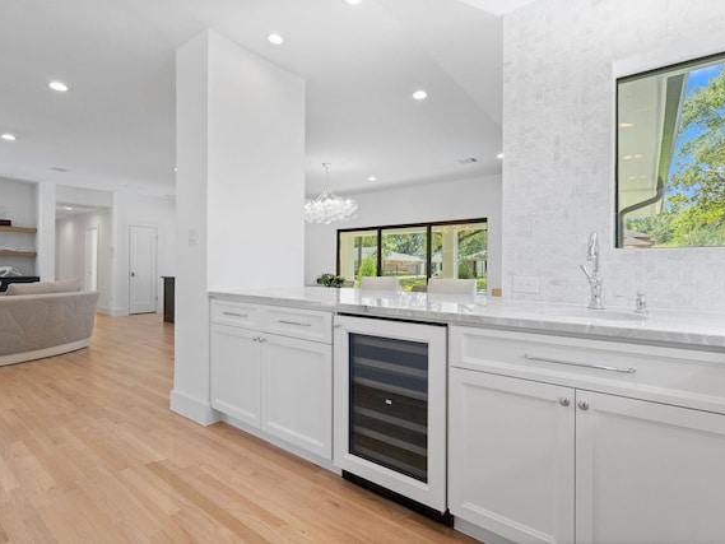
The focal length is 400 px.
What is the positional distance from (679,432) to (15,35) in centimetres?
432

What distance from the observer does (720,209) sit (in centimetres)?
165

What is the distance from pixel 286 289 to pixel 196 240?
2.36 ft

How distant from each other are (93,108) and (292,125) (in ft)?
7.82

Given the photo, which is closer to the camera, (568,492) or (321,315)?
(568,492)

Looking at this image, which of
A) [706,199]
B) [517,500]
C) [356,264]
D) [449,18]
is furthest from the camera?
[356,264]

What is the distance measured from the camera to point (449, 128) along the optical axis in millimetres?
4724

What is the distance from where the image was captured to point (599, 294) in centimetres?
177

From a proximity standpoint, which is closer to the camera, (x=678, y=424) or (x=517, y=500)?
(x=678, y=424)

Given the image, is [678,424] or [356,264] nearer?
[678,424]

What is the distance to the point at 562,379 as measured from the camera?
4.35ft

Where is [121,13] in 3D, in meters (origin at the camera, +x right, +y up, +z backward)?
(-1.55, 1.67, -2.57)

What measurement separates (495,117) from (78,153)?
5.66m

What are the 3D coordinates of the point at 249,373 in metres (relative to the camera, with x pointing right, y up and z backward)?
(-0.70, -0.63, -2.46)

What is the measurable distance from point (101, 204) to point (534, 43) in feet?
29.0

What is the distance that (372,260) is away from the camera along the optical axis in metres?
8.82

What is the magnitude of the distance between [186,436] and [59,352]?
3312 millimetres

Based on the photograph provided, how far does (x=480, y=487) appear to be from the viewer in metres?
1.50

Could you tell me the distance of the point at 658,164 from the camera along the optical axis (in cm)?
180

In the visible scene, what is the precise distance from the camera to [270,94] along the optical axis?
3.17 m

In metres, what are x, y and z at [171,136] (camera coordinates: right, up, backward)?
(-2.40, 1.70, -5.00)

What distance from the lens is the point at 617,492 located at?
1232mm

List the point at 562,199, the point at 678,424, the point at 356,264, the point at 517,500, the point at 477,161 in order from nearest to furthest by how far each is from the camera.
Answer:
1. the point at 678,424
2. the point at 517,500
3. the point at 562,199
4. the point at 477,161
5. the point at 356,264
